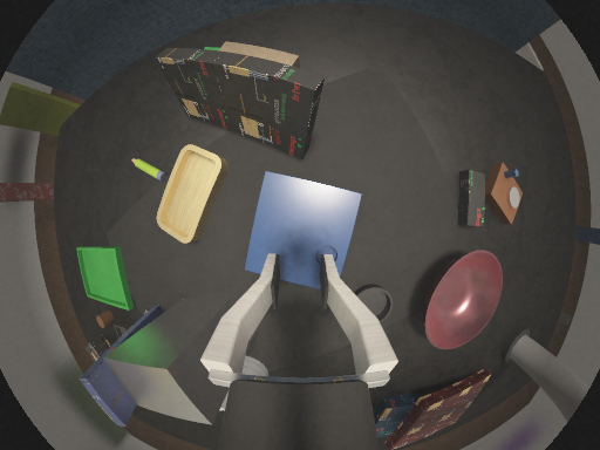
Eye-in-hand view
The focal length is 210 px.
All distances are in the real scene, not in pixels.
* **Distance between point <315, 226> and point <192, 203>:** 6.1 inches
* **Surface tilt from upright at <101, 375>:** 19°
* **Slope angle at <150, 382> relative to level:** 0°
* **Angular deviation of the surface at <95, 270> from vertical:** 90°
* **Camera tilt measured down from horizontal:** 84°
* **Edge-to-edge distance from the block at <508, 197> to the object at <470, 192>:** 0.6 inches
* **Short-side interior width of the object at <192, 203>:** 2.1 inches
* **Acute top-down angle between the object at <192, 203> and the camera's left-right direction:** 64°
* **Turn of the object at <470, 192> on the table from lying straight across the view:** 87°
